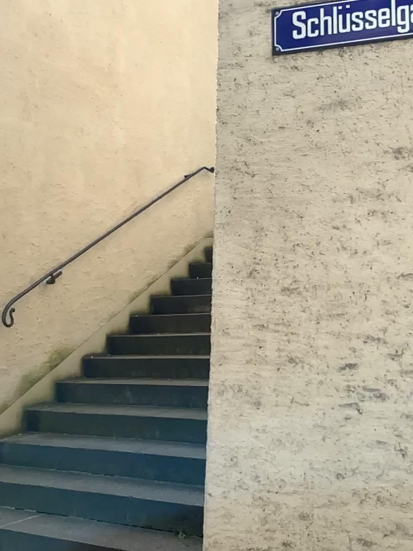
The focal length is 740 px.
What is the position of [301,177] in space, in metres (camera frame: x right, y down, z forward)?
(0.41, -0.42, 3.21)

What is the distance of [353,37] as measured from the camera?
10.5 feet

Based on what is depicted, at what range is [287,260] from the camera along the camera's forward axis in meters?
3.18

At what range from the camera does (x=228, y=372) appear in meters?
3.17

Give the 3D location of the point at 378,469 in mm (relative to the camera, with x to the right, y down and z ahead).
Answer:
(691, 781, 2974)

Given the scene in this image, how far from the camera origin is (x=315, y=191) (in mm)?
3182

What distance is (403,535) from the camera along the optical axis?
2.92 m

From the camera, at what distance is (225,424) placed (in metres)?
3.14

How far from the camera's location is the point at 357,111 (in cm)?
317

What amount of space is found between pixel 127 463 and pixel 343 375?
83.2 inches

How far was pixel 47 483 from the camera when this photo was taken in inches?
182

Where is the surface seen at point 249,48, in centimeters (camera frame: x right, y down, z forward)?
(19, -101, 334)

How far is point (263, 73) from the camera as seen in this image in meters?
3.31
